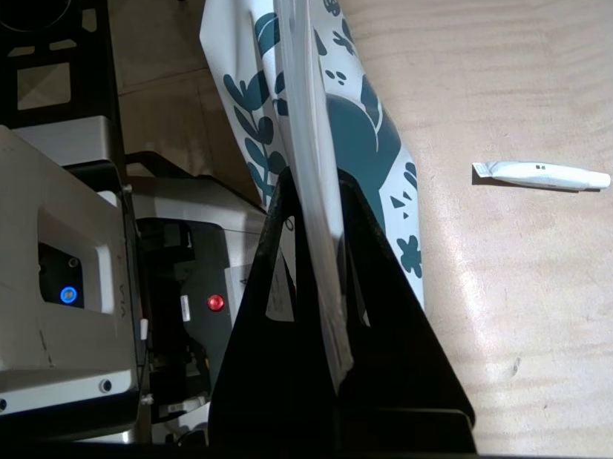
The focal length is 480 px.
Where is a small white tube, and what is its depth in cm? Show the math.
Pixel: (530, 174)
Opposite edges: (473, 166), (610, 183)
Span in the image = √((610 - 473)² + (183 - 166)²) = 138 px
Real span ≈ 7.5 cm
Distance from the camera = focal length · real span / span in the image = 480 · 7.5 / 138 = 26.1 cm
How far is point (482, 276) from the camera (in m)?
0.27
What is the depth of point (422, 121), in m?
0.30
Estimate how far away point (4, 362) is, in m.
0.24
